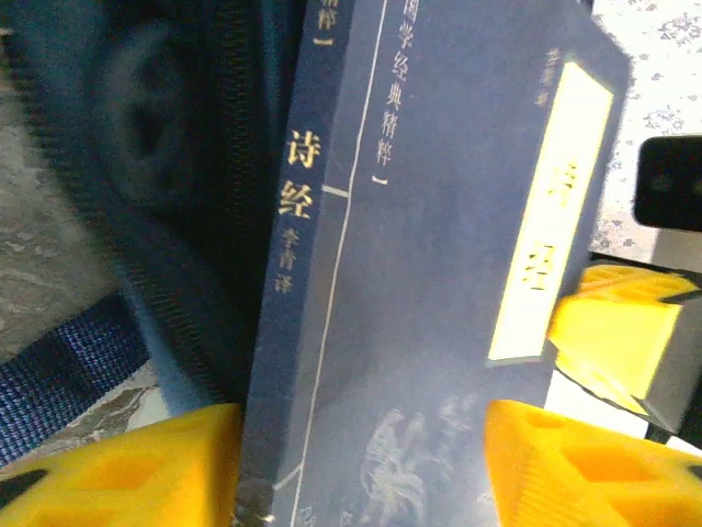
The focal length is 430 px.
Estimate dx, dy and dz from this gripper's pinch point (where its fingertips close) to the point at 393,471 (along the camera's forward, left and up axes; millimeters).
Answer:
(7, -7, -13)

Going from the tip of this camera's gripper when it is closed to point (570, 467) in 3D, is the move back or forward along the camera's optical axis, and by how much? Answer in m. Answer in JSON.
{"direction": "back", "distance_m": 0.030}

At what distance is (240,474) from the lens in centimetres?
7.2

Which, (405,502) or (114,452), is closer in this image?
(114,452)

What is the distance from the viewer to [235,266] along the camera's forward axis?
0.088 m

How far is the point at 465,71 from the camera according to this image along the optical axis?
0.287 ft

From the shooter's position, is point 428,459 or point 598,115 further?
point 598,115

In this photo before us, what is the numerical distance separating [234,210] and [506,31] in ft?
0.237

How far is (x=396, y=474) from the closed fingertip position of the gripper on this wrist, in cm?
1.9

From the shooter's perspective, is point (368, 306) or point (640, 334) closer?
point (368, 306)

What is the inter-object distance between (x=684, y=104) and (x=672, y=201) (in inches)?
20.04

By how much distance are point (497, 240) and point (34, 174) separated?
11.3 cm

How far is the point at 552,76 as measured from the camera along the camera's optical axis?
0.386ft

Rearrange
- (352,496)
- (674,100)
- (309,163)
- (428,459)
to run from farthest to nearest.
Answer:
1. (674,100)
2. (428,459)
3. (352,496)
4. (309,163)

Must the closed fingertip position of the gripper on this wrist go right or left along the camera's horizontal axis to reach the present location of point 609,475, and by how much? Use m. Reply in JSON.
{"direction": "right", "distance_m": 0.041}

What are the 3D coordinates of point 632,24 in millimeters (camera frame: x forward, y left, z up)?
(590, -383, 332)

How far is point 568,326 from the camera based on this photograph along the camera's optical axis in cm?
15.2

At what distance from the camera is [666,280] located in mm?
174

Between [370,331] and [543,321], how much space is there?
0.094 m

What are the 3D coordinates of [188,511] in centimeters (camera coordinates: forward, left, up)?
(6.5, 2.6, -3.8)

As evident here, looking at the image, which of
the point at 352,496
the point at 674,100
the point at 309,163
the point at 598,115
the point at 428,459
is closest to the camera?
the point at 309,163

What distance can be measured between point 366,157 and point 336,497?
0.215ft

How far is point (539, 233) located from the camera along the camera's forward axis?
0.440ft

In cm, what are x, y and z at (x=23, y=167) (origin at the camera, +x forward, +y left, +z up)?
(9.3, 7.2, 2.1)

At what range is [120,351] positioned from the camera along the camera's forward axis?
115 millimetres

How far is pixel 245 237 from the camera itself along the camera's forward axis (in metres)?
0.089

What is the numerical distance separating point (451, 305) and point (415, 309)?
0.053ft
